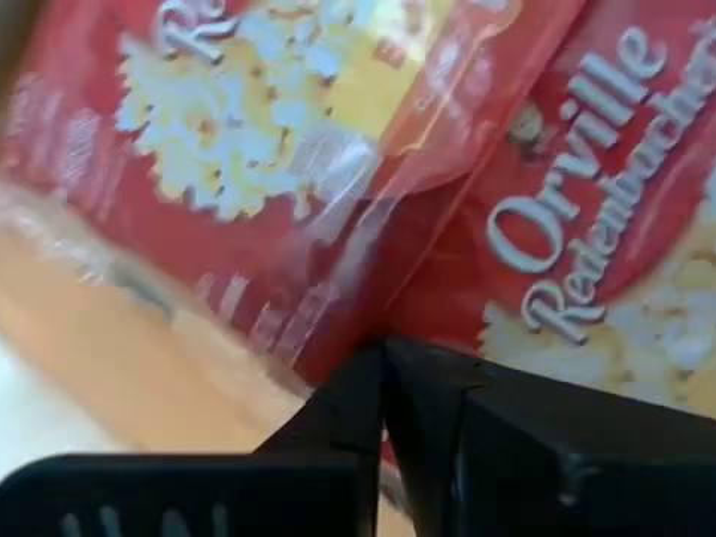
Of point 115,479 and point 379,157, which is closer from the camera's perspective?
point 115,479

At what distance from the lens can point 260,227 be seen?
0.381ft

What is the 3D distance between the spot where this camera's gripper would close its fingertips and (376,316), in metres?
0.011

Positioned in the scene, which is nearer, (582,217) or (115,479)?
(115,479)

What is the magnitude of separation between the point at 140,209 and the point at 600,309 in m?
0.116

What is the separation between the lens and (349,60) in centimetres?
10.8

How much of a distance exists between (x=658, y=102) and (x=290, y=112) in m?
0.080

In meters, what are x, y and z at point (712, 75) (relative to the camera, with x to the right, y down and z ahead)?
(0.074, -0.040, 0.104)

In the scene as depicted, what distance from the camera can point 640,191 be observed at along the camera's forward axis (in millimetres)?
108

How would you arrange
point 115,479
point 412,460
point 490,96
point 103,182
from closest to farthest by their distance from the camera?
point 115,479
point 412,460
point 490,96
point 103,182

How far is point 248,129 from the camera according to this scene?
11.4cm

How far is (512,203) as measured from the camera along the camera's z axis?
112mm

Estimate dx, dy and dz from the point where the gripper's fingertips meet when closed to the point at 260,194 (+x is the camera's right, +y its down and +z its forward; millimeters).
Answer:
(-28, -38, 5)

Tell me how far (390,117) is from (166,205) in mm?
61

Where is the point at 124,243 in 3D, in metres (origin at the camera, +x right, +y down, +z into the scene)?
(-0.063, -0.007, 0.126)

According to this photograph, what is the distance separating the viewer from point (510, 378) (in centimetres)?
7.5

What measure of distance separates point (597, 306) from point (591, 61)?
5.4 centimetres

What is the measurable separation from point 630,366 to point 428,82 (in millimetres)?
79

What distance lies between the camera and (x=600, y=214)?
0.360 feet

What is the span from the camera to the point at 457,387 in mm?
69

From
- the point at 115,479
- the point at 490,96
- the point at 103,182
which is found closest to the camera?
the point at 115,479

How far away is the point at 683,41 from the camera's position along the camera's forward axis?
104 mm

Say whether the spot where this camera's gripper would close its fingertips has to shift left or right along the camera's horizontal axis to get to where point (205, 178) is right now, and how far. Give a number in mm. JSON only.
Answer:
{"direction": "left", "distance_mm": 42}

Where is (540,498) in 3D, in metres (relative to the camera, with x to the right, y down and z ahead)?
(0.014, 0.017, 0.037)

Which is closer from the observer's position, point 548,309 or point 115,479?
point 115,479

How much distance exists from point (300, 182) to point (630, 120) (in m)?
0.073
